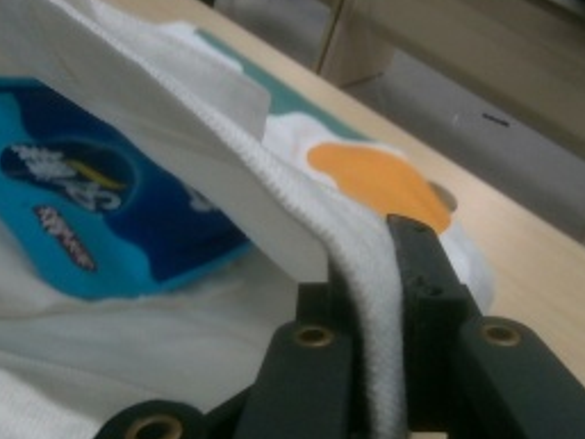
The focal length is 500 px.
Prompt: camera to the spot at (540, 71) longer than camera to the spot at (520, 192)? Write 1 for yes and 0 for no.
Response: 0

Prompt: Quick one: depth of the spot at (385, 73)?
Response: 2.35 m.

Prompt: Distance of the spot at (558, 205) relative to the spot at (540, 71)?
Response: 0.70 m.

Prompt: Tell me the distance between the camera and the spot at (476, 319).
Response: 0.08 m.

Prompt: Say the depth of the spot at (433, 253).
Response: 0.09 m.

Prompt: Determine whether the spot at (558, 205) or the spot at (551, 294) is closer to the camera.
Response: The spot at (551, 294).

